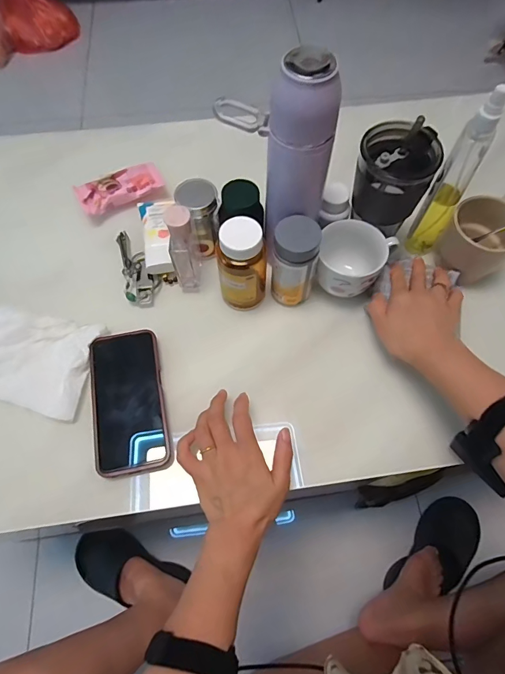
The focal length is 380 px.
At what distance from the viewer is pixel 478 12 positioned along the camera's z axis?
164.4cm

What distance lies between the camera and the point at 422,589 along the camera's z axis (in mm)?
599

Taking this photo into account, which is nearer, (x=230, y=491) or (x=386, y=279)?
(x=230, y=491)

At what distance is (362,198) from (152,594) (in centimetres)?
67.5

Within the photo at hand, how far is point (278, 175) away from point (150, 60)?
155.2 centimetres

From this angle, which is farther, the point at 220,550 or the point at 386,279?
the point at 386,279

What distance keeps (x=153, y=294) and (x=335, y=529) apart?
61.9cm

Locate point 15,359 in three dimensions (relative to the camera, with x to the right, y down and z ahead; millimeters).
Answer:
(-280, 28, 455)

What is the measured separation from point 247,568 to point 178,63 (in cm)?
183.4

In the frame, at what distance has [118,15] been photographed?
5.157 feet

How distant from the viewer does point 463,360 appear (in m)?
0.366

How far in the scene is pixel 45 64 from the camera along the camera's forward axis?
145.5 centimetres

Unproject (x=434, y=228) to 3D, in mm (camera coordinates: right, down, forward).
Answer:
(235, -138, 500)

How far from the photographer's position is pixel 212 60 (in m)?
1.612

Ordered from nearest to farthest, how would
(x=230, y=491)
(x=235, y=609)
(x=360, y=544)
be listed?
(x=235, y=609)
(x=230, y=491)
(x=360, y=544)

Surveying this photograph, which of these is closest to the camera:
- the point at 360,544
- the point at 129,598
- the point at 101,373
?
the point at 101,373

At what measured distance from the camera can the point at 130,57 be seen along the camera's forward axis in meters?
1.576

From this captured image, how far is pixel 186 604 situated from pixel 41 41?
5.967ft

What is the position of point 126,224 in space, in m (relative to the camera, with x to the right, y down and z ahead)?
(-0.181, -0.159, 0.565)

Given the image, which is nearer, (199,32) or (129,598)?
(129,598)

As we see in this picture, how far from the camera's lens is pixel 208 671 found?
0.920 ft

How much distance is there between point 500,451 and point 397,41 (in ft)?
6.627

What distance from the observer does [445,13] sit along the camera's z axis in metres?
1.671
